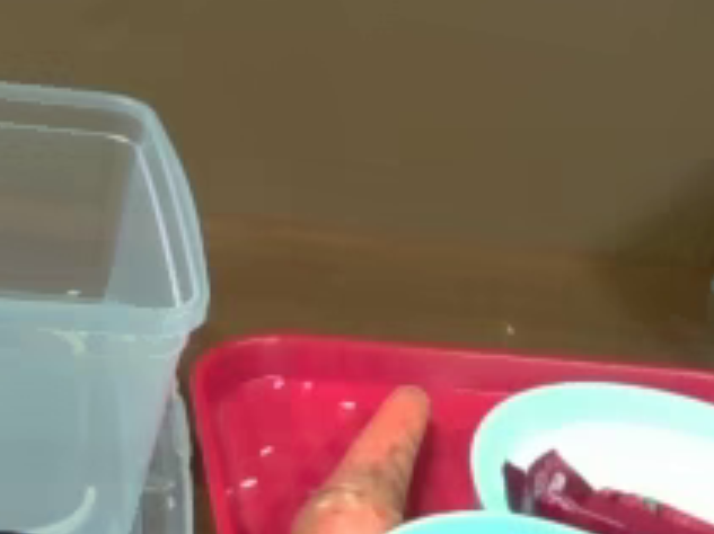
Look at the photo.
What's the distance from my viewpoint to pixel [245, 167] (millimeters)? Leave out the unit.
624
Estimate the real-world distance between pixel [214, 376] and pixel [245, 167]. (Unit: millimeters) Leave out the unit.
198
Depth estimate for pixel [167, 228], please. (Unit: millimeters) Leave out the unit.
353
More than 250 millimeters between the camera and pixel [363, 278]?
yes
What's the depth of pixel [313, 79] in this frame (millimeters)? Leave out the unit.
609
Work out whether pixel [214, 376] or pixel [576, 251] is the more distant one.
pixel [576, 251]
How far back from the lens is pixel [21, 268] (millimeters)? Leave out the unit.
467
